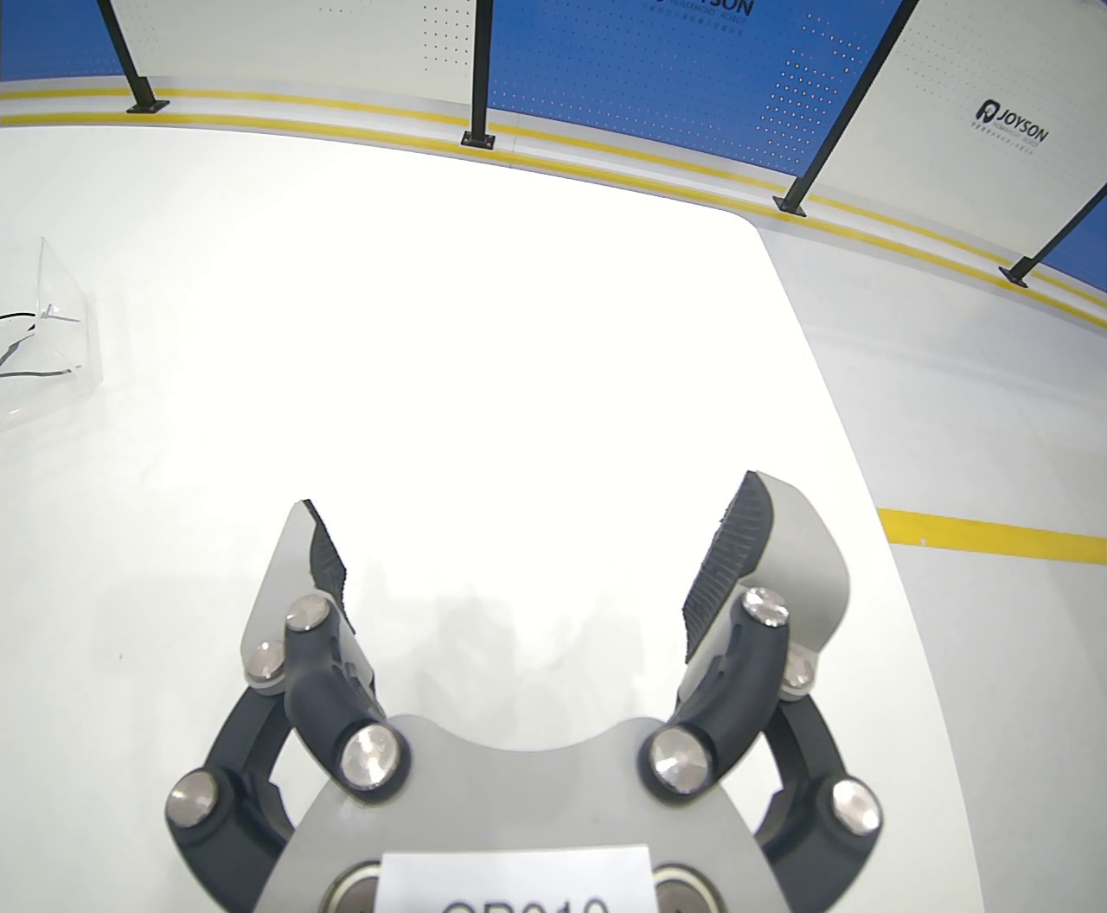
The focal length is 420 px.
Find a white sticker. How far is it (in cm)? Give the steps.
Pixel: (601, 879)
Endpoints: (380, 879), (651, 879)
Size in pixels = 651 - 380 = 271 px
True size ≈ 3.1 cm
Distance from the camera = focal length · true size / size in pixels = 420 · 3.1 / 271 = 4.8 cm
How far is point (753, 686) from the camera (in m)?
0.065
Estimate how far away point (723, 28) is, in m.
1.204
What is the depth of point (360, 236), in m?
0.335
